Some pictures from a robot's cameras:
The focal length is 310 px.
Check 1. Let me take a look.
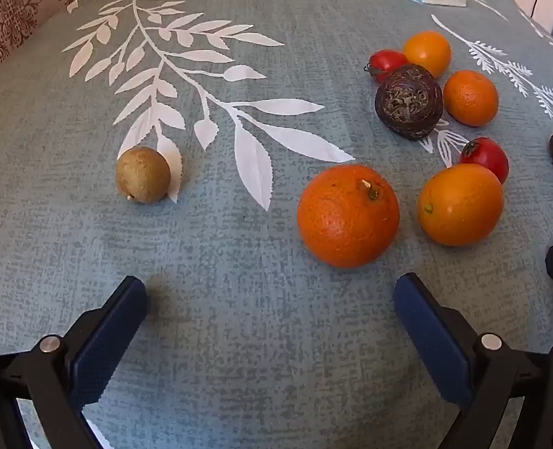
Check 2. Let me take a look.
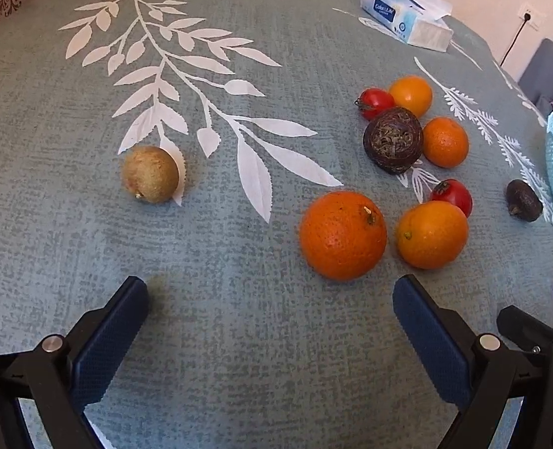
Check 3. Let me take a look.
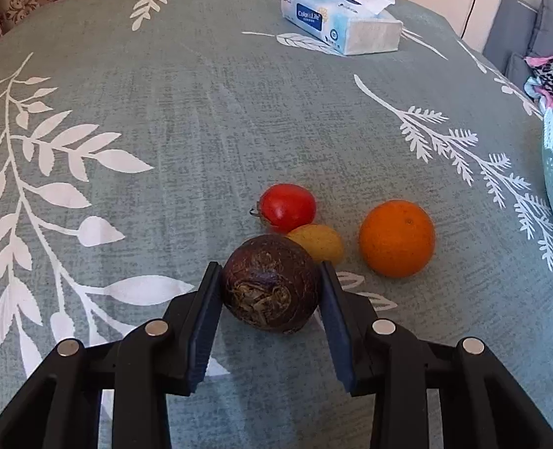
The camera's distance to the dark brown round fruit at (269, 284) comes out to 104 mm.
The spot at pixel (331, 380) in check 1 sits 97 mm from the camera.
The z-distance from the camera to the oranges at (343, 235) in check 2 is 117 mm.
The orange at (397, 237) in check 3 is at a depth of 131 mm.
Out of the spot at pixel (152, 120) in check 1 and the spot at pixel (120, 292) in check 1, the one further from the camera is the spot at pixel (152, 120) in check 1.
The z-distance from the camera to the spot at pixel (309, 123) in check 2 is 192 mm.
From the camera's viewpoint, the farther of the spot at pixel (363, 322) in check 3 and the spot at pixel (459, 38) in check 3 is the spot at pixel (459, 38) in check 3.
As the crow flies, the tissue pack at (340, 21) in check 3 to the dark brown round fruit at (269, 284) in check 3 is 266 mm.
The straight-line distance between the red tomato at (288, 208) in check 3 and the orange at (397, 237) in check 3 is 52 mm.
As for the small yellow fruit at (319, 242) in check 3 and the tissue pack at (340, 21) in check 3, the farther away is the tissue pack.
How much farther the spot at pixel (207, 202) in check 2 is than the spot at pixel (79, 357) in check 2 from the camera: 82 mm.
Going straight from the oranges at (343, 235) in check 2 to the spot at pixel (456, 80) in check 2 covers 328 mm.
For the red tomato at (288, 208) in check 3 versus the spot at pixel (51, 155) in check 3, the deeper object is the spot at pixel (51, 155) in check 3.
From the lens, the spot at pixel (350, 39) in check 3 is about 255 mm away.
